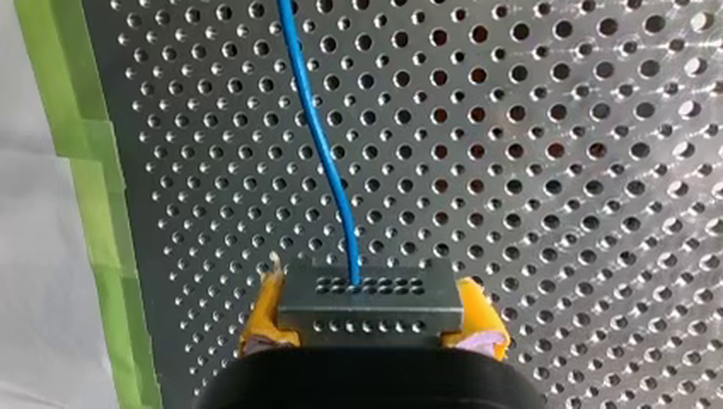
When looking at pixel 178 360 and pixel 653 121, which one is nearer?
pixel 653 121

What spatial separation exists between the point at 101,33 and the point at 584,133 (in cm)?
28.7

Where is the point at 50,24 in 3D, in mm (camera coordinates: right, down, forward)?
(-197, -122, 323)

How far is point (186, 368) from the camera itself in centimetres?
39.9

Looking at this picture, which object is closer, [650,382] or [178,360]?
[650,382]

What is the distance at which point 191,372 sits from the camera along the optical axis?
400 millimetres

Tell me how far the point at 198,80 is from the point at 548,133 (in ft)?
0.669

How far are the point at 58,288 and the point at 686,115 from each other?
0.444 m

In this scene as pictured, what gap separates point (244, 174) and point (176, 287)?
0.109m

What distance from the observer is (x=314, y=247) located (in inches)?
13.09

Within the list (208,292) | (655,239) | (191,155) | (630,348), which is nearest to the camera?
(655,239)

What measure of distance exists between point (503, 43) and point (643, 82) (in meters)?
0.070

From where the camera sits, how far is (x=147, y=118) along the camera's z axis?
32.8cm

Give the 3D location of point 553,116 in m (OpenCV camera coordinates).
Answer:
(0.099, -0.053, 0.268)

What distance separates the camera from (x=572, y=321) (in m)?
0.303

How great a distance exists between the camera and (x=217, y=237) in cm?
34.7

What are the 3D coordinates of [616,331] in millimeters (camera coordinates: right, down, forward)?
(146, 65, 299)

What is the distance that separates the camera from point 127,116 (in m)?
0.332

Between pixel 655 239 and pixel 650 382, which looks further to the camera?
pixel 650 382

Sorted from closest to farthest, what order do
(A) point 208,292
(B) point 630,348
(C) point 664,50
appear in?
(C) point 664,50 → (B) point 630,348 → (A) point 208,292

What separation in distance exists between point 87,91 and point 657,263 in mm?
358

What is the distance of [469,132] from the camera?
28.0 centimetres

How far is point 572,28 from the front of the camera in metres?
0.250
